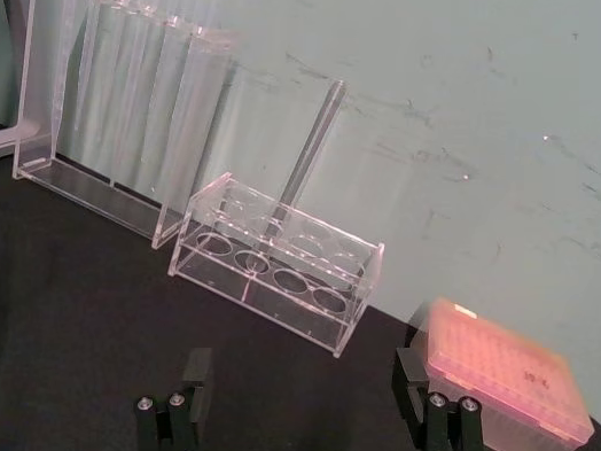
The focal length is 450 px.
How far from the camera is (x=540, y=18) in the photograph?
0.318m

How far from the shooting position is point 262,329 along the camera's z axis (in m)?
0.353

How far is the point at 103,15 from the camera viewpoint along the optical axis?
38.9cm

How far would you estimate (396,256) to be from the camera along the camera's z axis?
414mm

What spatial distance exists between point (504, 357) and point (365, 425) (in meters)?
0.122

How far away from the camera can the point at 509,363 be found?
348 millimetres

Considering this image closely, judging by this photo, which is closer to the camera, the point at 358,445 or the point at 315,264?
the point at 358,445

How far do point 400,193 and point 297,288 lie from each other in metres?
0.120

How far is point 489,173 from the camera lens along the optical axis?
0.367 metres

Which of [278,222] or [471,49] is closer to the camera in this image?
[471,49]

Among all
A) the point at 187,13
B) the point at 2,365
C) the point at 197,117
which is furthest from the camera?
the point at 197,117

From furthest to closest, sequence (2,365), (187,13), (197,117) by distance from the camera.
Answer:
(197,117) > (187,13) > (2,365)

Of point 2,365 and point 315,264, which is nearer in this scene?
point 2,365

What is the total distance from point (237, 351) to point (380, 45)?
25.6cm

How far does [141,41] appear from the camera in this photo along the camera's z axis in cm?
39.0

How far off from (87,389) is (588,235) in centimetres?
37.8

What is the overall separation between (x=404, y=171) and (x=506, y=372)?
0.565 feet

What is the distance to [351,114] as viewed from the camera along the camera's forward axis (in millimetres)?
377

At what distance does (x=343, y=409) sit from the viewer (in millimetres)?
318

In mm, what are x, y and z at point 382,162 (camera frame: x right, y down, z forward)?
(69, -54, 386)

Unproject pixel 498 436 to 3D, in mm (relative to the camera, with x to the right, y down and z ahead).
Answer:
(143, 153, 333)

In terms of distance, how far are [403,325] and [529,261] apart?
124 millimetres

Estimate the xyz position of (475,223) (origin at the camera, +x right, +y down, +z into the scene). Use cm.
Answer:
(14.7, -0.2, 38.4)
